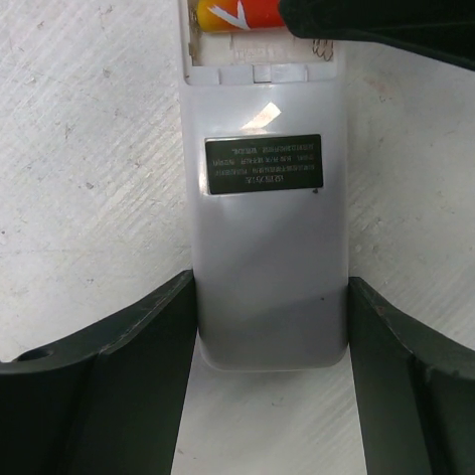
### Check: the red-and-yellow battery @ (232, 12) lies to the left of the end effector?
Yes

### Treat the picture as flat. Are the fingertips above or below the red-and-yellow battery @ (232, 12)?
Below

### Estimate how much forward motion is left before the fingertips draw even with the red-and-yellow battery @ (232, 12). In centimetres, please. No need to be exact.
5 cm

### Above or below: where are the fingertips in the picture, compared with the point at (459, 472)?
Above

